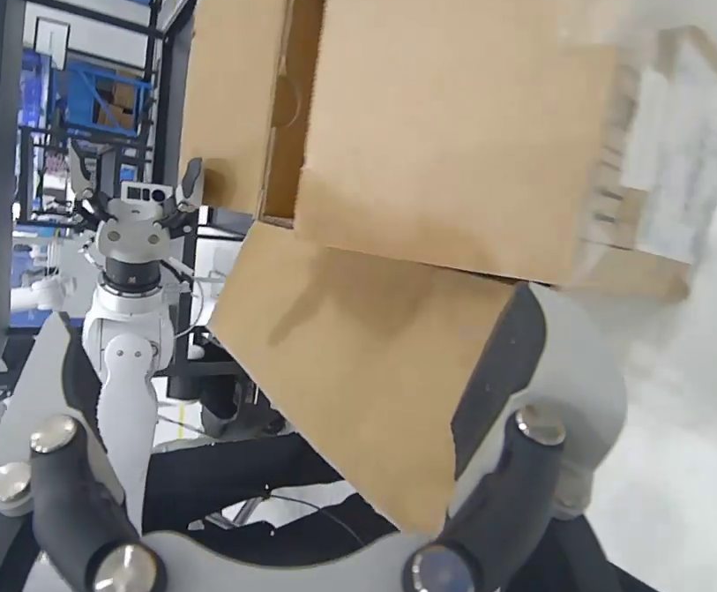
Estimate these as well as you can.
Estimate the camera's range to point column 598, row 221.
0.185 meters
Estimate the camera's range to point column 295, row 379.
0.279 meters
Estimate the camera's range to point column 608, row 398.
0.084 meters
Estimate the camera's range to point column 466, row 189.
0.184 meters
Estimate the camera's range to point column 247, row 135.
0.398 meters
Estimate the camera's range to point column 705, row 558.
0.279 meters
